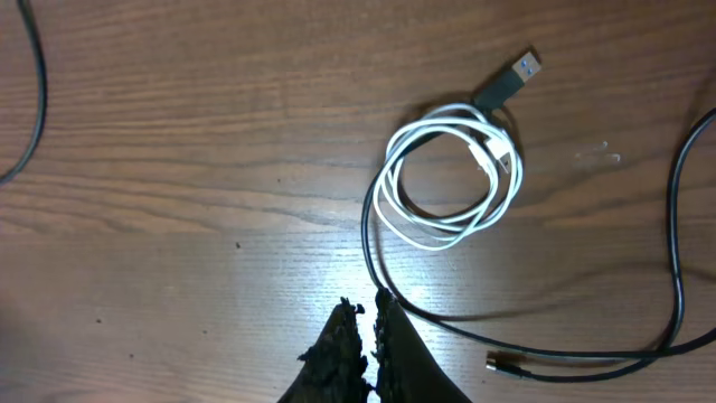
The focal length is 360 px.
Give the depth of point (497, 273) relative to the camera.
~26 cm
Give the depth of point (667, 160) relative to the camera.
~21 cm
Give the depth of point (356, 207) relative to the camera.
~26 cm
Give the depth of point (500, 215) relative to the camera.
~24 cm
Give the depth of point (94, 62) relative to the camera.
~27 cm
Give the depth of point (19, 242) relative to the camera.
~34 cm
